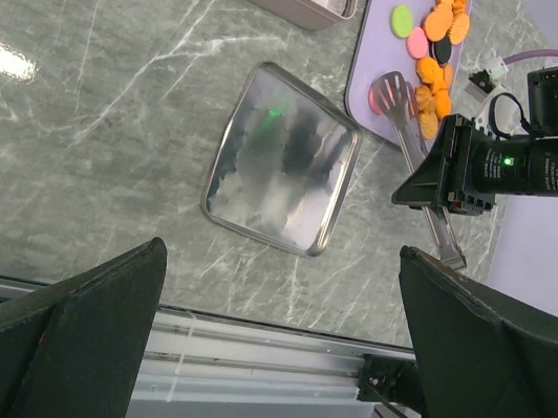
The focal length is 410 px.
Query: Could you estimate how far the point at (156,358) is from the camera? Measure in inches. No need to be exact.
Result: 17
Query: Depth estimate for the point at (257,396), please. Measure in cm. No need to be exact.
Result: 50
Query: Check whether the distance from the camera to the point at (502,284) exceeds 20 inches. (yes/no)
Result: yes
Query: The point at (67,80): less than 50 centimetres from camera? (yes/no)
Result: yes
